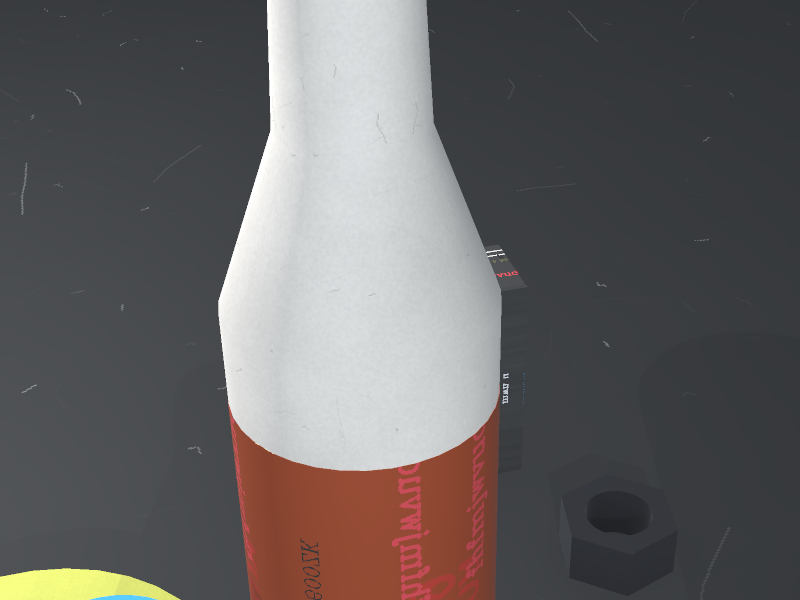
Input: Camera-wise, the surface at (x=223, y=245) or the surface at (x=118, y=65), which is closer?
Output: The surface at (x=223, y=245).
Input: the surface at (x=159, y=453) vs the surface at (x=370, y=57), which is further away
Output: The surface at (x=159, y=453).
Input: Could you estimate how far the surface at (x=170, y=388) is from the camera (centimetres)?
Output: 48.5 centimetres.
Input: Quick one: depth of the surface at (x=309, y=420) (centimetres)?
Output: 25.7 centimetres.
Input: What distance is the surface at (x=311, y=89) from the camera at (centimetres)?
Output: 23.6 centimetres.
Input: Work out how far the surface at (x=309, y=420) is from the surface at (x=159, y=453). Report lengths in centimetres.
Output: 20.8 centimetres.
